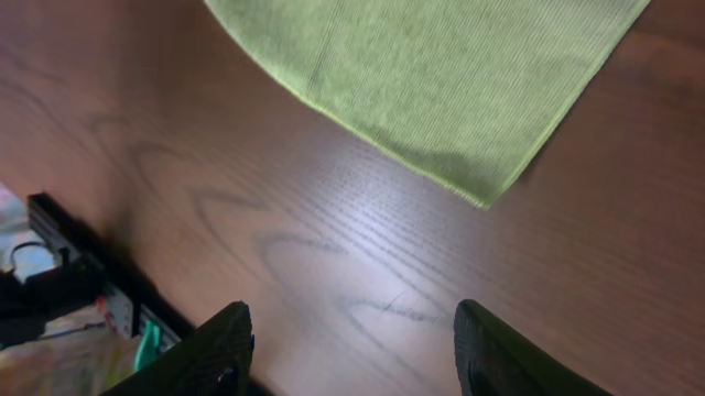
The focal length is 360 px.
Prompt: Distance the end effector must still advance to draw even with the green cloth @ (452, 77)?
Response: About 6.4 in.

Prompt: Lining up with the green cloth @ (452, 77) — what's the left/right and up/down move for the gripper?
Response: Approximately 2.5 in to the right and 1.8 in up.

